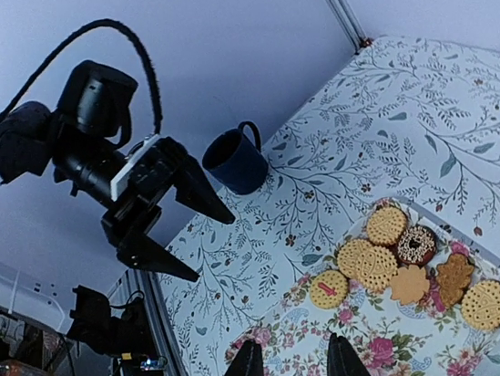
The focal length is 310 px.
Prompt: Suppose the round golden cookie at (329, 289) gets bumped rightward in the photo. Does that move it toward the centre?
Response: No.

Prompt: After the wrist spins the camera 360 degrees about its viewing axis, where does the round golden cookie appear, left or right?
Response: Right.

